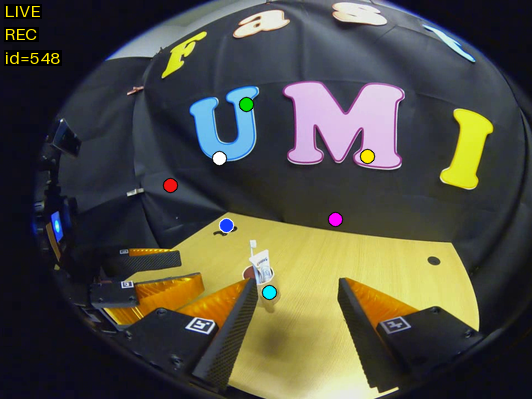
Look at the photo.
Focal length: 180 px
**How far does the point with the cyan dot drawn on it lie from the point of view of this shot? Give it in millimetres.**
362 mm

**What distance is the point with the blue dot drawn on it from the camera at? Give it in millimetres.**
835 mm

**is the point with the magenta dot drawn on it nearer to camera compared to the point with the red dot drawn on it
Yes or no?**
Yes

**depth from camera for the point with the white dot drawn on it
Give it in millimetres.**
714 mm

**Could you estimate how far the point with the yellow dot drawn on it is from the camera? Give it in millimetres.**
457 mm

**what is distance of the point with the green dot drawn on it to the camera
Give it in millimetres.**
543 mm

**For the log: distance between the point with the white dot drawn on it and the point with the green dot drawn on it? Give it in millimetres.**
277 mm

